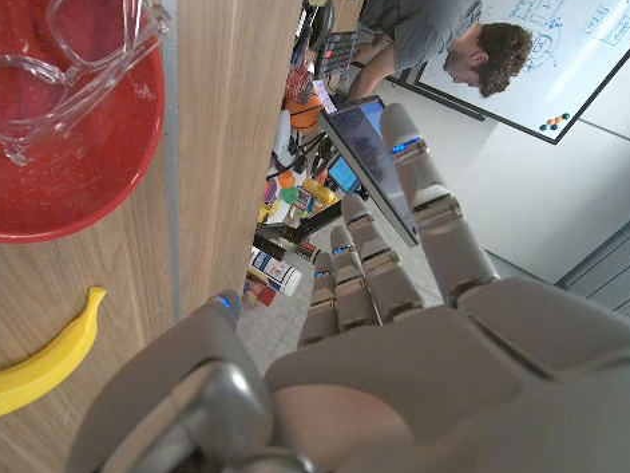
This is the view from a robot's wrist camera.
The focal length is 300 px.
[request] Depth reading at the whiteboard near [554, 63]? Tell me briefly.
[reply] Somewhere near 156 cm.
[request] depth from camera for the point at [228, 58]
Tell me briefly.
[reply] It's 36 cm away.
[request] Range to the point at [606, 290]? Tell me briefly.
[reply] Estimated at 185 cm.
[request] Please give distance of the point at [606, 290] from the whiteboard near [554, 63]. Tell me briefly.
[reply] Just about 120 cm.
